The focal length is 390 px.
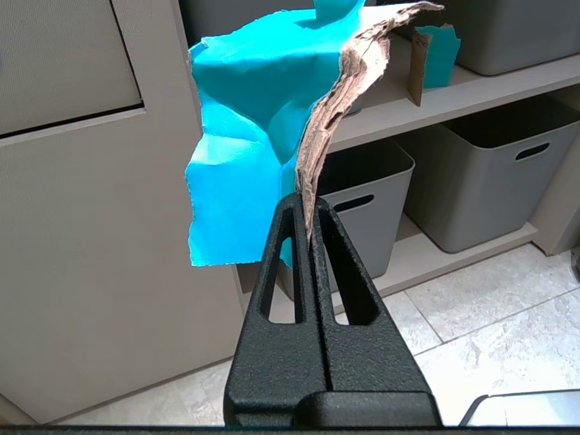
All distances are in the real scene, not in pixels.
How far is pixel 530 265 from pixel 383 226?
0.429 meters

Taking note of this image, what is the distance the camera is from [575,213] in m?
0.859

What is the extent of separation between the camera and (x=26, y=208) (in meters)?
0.432

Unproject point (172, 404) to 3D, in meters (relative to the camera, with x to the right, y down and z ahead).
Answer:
(-0.231, 0.367, 0.748)

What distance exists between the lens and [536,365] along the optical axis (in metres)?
0.770

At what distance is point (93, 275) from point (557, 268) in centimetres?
97.6

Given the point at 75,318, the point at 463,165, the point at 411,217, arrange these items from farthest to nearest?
the point at 411,217, the point at 463,165, the point at 75,318

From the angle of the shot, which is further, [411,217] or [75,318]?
[411,217]

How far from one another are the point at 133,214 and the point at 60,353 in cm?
31.2

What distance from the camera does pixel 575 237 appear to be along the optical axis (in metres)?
0.924

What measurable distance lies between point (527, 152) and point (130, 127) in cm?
72.2

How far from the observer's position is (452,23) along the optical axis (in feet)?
2.293

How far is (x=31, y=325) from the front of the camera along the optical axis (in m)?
0.548

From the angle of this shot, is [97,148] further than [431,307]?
No

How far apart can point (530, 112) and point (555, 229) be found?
27.0 centimetres

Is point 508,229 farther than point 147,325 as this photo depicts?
Yes

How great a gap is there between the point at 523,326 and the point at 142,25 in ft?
2.876

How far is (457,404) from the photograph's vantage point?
2.370 ft

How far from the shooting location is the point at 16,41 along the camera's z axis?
0.339m

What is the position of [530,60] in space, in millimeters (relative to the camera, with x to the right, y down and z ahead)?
(404, -265, 684)

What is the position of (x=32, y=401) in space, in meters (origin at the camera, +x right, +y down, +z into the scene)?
(-0.464, 0.331, 0.669)

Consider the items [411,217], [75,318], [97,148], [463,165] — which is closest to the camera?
[97,148]

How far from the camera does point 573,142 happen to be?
81.4 centimetres
